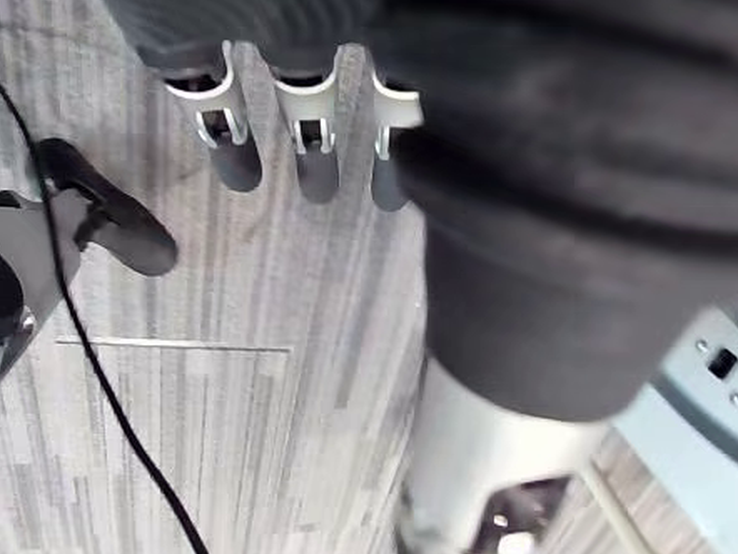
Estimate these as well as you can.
Point (x=311, y=311) lies at roughly 29.0 in from the camera.
Point (x=89, y=476) lies at roughly 32.8 in from the camera.
Point (x=481, y=367) lies at roughly 4.0 in from the camera.
